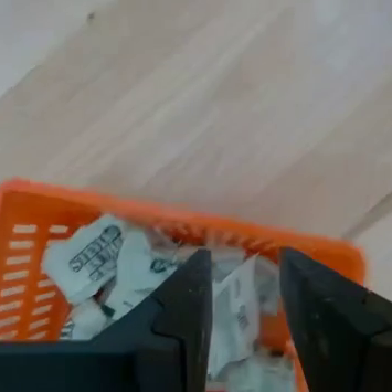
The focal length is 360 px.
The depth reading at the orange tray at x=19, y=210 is 153 mm.
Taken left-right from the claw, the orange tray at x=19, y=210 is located 92 mm to the left.
